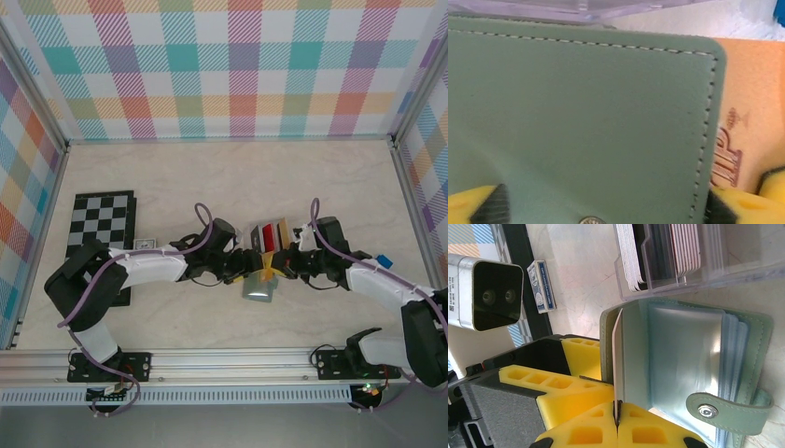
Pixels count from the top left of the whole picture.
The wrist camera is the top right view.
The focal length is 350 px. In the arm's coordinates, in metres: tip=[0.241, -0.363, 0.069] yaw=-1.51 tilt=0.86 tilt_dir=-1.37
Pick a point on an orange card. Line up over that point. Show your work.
Orange card: at (775, 107)
Spot straight below the gripper: (603, 205)
Offset right in the image ≈ 0.034 m
Offset up in the image ≈ 0.025 m
Image right, in the arm's axes = (cos(yaw), sin(yaw)) = (cos(-1.51), sin(-1.51)) = (0.061, -0.998)
Image up, in the arm's axes = (-sin(yaw), cos(yaw)) = (0.998, 0.061)
Move = offset right × image right + offset up × image up = 0.034 × (0.061, -0.998) + 0.025 × (0.998, 0.061) = (0.027, -0.032) m
New position = tip + move = (0.241, -0.363) + (0.027, -0.032) = (0.268, -0.395) m
Length of the move = √(0.027² + (-0.032)²) = 0.042 m
Lined up before moving (within 0.02 m)? 0.042 ≥ 0.02, so no
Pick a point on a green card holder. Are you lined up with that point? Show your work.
Green card holder: at (579, 116)
Spot straight below the gripper: (603, 205)
Offset right in the image ≈ -0.006 m
Offset up in the image ≈ 0.027 m
Image right, in the arm's axes = (cos(yaw), sin(yaw)) = (cos(-1.51), sin(-1.51)) = (0.061, -0.998)
Image up, in the arm's axes = (-sin(yaw), cos(yaw)) = (0.998, 0.061)
Move = offset right × image right + offset up × image up = -0.006 × (0.061, -0.998) + 0.027 × (0.998, 0.061) = (0.027, 0.008) m
New position = tip + move = (0.241, -0.363) + (0.027, 0.008) = (0.268, -0.355) m
Length of the move = √(0.027² + 0.008²) = 0.028 m
Lined up (within 0.02 m)? 0.028 ≥ 0.02, so no
